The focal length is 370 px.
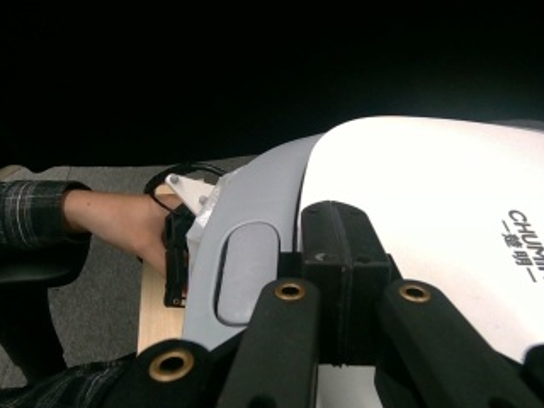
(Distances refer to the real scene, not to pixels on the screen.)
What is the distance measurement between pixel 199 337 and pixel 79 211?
31.6cm

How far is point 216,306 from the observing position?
0.125 m

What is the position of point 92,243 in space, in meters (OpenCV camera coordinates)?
(-0.640, 0.143, 1.358)

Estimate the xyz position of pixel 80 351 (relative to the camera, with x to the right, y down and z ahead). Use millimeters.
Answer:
(-558, 431, 1109)

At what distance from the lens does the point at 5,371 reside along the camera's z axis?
111.9cm

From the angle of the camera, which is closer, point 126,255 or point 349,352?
point 349,352

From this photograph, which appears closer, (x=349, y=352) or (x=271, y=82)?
(x=349, y=352)

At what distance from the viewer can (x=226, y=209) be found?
0.518ft

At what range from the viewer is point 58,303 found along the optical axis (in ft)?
3.973

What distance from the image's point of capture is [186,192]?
1.011ft

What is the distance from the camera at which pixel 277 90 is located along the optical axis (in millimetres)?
969

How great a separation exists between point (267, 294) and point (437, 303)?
32 mm

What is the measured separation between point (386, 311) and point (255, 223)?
8.4 cm

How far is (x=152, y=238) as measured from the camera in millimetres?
364

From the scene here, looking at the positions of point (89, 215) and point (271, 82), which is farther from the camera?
point (271, 82)

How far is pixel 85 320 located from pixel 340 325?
4.211 feet

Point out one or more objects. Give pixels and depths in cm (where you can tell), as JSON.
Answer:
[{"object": "grey latch button", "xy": [247, 274], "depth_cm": 13.1}, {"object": "white lid", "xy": [480, 194]}]

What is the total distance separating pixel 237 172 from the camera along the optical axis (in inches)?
7.10
